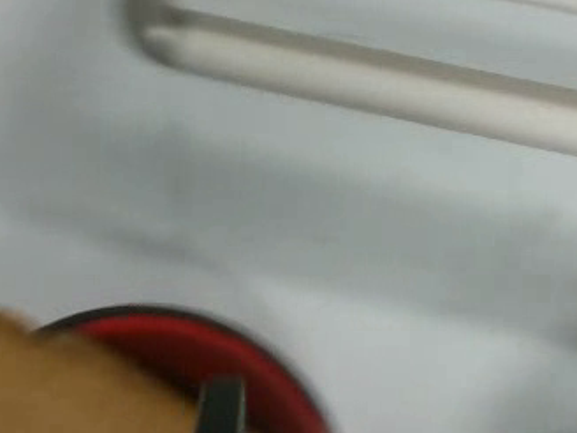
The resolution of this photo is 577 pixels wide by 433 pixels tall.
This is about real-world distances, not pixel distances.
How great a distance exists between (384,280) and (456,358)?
0.044m

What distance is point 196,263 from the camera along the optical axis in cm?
45.7

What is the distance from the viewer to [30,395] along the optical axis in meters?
0.354

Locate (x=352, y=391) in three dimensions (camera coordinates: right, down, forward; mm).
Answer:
(27, 73, 440)

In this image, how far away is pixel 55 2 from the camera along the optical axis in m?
0.490

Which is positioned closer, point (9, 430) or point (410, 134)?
point (9, 430)

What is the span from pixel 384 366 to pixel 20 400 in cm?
15.6

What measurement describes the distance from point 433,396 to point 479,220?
3.07 inches

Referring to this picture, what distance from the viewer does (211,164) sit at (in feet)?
1.533

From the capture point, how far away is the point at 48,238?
462 mm

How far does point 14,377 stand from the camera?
356mm

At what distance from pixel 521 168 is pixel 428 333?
0.274 ft

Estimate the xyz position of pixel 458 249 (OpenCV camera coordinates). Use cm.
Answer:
(7.3, 1.4, 45.3)

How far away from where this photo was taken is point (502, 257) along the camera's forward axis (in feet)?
1.482

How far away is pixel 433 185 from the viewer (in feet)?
1.511

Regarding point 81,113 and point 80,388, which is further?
point 81,113

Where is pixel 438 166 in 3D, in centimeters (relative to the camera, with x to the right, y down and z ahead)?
(6.6, -2.2, 46.2)

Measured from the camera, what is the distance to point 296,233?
45.8 cm

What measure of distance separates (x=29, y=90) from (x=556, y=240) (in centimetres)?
24.2

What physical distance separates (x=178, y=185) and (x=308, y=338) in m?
0.088
